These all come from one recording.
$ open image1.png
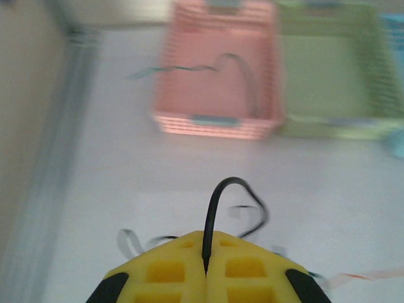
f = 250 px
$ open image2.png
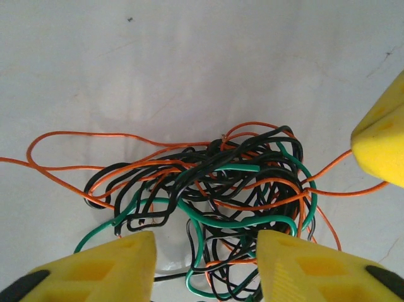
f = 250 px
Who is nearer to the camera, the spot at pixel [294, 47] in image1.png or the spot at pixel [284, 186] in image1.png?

spot at pixel [284, 186] in image1.png

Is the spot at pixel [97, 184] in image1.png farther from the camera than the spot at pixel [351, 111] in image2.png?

yep

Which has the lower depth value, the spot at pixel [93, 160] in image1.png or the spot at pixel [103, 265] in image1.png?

spot at pixel [103, 265] in image1.png

